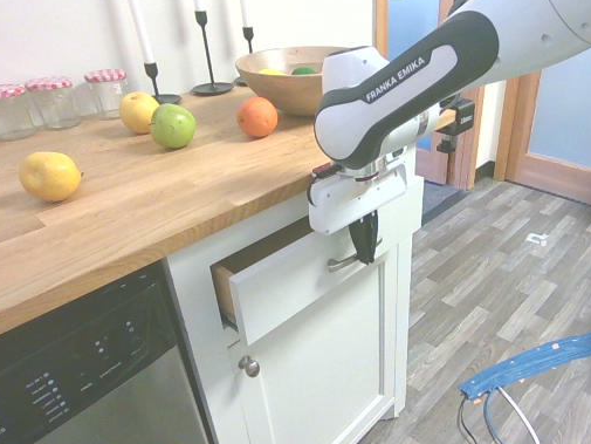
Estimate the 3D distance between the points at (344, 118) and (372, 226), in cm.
28.1
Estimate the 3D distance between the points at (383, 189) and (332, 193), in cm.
11.0
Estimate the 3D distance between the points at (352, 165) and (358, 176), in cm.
13.6
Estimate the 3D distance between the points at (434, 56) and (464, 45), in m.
0.031
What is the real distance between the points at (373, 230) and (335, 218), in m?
0.104
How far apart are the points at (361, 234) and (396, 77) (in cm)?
33.2
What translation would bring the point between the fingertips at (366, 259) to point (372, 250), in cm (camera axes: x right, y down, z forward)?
1.0, -1.7, -1.2
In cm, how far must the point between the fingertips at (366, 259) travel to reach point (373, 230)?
5.8
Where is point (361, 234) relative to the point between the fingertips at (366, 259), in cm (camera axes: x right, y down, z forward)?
-1.0, -4.5, -4.4
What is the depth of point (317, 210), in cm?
66.7
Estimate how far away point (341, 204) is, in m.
0.690
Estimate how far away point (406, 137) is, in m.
0.580
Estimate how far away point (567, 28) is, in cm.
40.1
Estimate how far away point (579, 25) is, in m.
0.401
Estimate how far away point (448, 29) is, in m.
0.427
